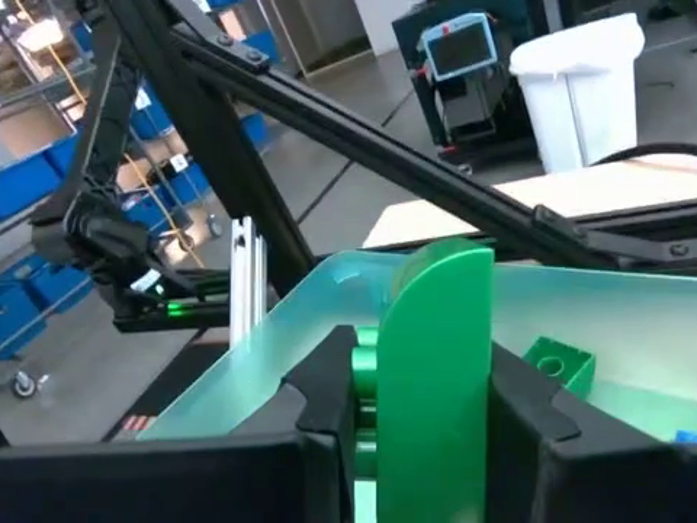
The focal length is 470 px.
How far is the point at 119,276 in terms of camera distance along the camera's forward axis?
0.48 metres

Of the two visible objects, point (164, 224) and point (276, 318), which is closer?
point (276, 318)

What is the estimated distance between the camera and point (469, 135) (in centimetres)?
229.3

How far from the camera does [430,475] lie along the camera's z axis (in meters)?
0.08

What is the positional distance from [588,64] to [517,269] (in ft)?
5.66

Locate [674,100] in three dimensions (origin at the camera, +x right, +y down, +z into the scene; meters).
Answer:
(1.526, -0.751, 2.121)

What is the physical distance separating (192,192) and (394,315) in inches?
111.29

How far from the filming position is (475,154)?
89.56 inches

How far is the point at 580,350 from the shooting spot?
9.15 inches

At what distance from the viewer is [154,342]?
2040 mm

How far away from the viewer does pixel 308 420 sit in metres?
0.06

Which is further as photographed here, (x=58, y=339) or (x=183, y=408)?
(x=58, y=339)

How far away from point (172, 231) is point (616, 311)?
102.23 inches

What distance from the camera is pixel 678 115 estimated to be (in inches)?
78.25

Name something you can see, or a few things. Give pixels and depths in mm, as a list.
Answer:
- green brick [433, 362]: 77 mm

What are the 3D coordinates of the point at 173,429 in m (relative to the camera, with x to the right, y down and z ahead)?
(-0.095, 0.091, 0.259)

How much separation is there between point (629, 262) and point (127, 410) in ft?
5.82
